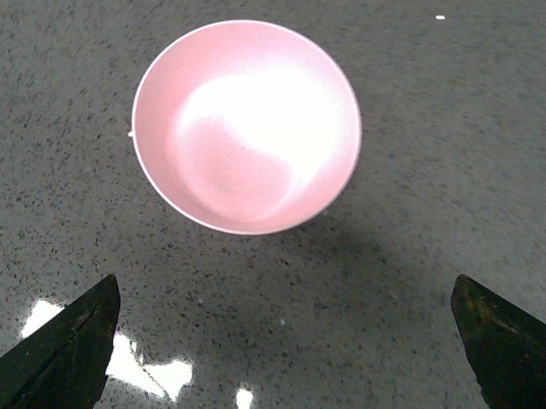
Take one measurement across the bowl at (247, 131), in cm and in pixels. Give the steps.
Physical size ≈ 11.9 cm
Edges: (143, 75), (348, 178)
Apparent size = sqrt((348 - 143)^2 + (178 - 75)^2) = 229 px
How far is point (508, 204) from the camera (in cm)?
25.8
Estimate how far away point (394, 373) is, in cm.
22.9
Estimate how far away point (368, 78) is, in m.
0.273
